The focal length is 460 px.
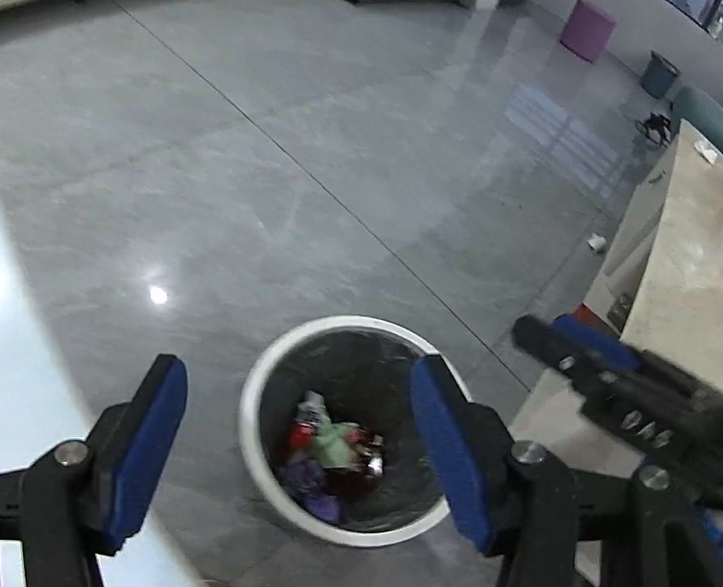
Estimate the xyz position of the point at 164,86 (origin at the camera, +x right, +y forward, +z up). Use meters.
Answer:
(-0.526, 1.072, 0.557)

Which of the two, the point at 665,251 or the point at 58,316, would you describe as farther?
the point at 58,316

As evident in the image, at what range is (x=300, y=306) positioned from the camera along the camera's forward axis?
82.4cm

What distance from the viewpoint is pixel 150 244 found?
786 mm

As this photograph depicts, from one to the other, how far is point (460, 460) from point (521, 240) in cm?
114.7

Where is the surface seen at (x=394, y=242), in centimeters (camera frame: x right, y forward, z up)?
(7.2, 99.3, 11.0)

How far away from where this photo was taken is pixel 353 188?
1.053 m

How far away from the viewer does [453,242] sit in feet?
3.467

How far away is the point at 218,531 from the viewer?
22.17 inches

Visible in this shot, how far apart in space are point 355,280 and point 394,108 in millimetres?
704

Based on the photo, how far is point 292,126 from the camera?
1.125m

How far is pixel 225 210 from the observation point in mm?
890

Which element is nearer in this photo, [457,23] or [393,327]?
[393,327]

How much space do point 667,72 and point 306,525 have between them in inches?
144.03

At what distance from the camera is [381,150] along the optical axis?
1.176 meters

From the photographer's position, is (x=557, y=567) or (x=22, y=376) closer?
(x=557, y=567)

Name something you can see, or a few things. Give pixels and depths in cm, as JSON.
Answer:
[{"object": "round bin", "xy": [264, 382], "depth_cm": 43.8}]

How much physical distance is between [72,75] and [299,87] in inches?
26.51
